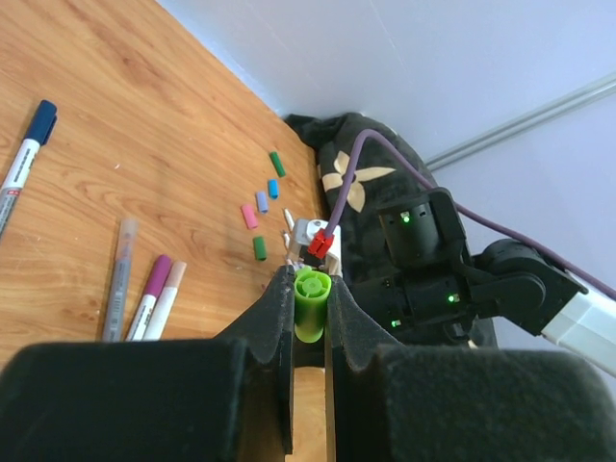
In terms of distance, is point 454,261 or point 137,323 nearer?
point 137,323

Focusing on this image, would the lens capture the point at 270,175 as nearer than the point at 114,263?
No

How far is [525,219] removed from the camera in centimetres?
83.4

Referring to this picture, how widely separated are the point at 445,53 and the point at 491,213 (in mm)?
383

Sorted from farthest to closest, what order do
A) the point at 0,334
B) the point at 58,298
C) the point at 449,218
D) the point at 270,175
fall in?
the point at 270,175 → the point at 449,218 → the point at 58,298 → the point at 0,334

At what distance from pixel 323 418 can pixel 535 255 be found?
0.31m

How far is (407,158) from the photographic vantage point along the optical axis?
0.72 m

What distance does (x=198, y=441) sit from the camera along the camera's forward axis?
33 mm

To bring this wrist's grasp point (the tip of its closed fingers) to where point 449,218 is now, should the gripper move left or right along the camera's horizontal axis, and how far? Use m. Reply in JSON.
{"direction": "right", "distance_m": 0.118}

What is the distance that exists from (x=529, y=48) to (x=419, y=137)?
0.28 meters

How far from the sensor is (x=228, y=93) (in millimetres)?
572

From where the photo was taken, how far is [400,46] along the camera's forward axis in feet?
2.17

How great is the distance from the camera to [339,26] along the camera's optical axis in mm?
606

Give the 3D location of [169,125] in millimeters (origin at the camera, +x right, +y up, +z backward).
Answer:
(-162, 122, -421)

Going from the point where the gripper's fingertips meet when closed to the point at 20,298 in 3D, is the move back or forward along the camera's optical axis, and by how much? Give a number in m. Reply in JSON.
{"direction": "forward", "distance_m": 0.080}

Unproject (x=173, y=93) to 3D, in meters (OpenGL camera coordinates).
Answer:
(-0.169, 0.169, -0.449)

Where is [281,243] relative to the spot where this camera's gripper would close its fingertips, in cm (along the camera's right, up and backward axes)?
(-4.5, 0.6, -38.8)

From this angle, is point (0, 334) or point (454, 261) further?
point (454, 261)

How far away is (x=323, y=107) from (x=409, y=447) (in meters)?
0.78

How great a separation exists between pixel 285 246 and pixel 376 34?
0.40 m

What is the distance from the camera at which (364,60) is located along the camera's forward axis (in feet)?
2.21

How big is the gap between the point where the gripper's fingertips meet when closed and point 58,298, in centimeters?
19.8

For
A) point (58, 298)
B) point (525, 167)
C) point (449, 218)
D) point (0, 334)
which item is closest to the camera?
point (0, 334)

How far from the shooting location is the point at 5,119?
0.26 m

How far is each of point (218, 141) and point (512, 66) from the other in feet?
2.02

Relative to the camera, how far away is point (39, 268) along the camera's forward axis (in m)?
0.24

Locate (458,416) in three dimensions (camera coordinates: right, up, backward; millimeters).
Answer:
(12, -15, -31)
